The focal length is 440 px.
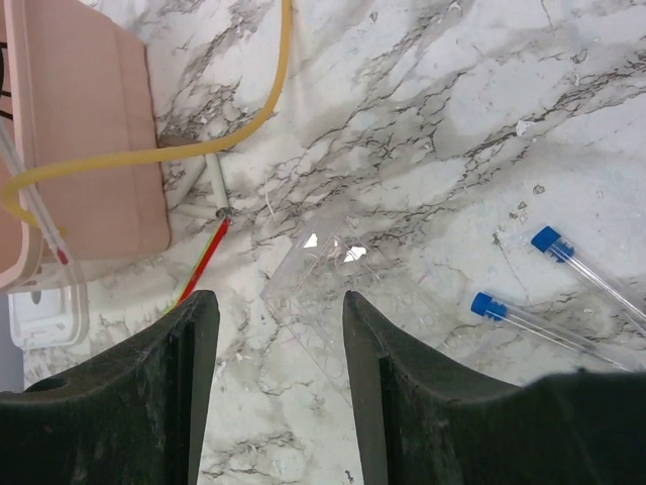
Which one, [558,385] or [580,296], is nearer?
[558,385]

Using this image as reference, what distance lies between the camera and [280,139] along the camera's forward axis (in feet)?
1.172

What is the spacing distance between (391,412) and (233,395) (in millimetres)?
337

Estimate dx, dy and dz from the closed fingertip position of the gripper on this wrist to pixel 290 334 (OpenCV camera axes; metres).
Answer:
(-0.011, 0.054, 0.199)

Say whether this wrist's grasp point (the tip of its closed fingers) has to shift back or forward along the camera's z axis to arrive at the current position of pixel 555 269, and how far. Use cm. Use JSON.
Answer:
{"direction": "forward", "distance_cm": 9.7}

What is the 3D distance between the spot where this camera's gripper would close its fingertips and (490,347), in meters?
0.166

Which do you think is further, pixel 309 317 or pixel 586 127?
pixel 309 317

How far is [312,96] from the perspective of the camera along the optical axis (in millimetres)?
341

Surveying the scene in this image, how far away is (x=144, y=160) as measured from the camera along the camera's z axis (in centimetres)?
40.7

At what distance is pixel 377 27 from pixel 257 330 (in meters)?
0.250

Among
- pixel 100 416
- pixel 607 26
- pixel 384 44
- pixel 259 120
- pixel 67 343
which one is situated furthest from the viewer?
pixel 67 343

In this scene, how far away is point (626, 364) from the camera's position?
227 millimetres

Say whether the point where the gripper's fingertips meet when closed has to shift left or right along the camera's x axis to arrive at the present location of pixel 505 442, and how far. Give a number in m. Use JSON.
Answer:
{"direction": "right", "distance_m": 0.032}

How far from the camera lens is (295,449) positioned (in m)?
0.343

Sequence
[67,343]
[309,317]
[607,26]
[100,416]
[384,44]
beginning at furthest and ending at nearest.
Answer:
[67,343], [309,317], [384,44], [607,26], [100,416]

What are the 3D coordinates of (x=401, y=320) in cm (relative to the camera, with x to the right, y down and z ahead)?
(5.1, 5.2, 29.5)

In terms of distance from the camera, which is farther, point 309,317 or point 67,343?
point 67,343

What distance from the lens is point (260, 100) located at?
0.371 meters

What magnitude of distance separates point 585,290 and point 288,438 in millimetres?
238

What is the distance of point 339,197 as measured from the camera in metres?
0.324

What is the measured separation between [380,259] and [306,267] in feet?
0.209

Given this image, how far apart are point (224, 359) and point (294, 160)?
0.187 metres

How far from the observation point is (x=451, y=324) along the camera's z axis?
27.6 cm

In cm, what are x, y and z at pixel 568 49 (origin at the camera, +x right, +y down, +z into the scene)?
(13.2, -10.4, 24.4)

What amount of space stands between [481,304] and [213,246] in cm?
23.9

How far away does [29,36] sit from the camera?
13.40 inches

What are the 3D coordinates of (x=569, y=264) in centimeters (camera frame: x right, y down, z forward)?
(13.1, 1.2, 24.1)
